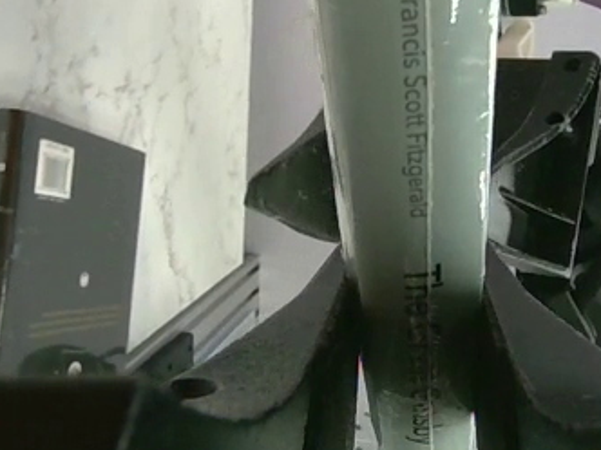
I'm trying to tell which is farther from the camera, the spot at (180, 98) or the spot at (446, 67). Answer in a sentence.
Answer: The farther one is the spot at (180, 98).
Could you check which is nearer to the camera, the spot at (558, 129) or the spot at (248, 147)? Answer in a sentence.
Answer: That's the spot at (558, 129).
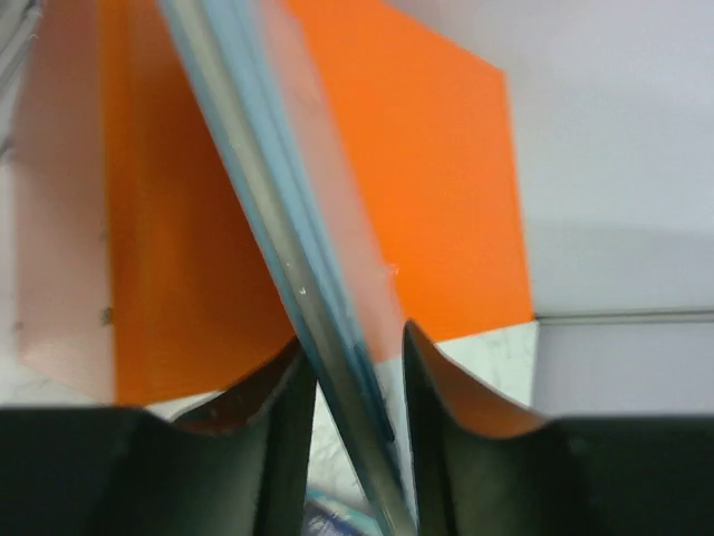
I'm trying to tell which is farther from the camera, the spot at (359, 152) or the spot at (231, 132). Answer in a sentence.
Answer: The farther one is the spot at (359, 152).
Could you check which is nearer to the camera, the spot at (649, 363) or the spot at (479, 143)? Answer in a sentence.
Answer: That's the spot at (479, 143).
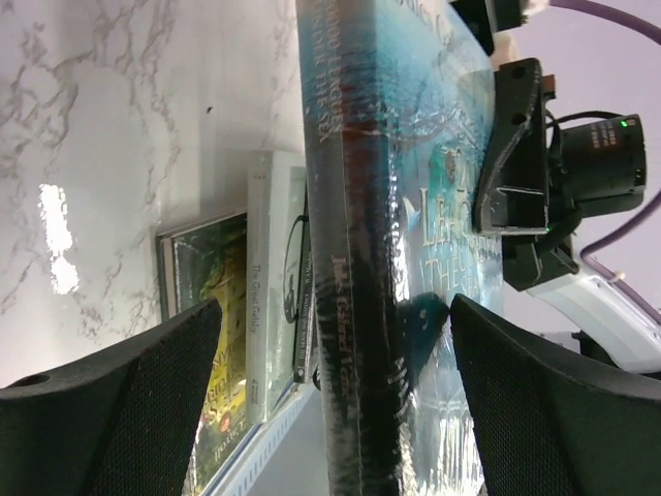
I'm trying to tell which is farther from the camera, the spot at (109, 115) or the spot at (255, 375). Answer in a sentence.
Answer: The farther one is the spot at (255, 375).
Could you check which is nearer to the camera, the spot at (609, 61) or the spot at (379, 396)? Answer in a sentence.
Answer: That's the spot at (379, 396).
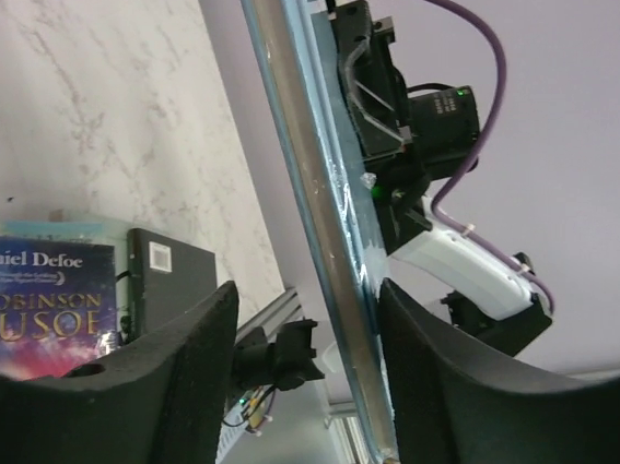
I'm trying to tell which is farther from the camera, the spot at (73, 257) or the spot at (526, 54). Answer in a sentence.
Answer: The farther one is the spot at (526, 54).
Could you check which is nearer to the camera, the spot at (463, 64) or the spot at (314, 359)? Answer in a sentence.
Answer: That's the spot at (314, 359).
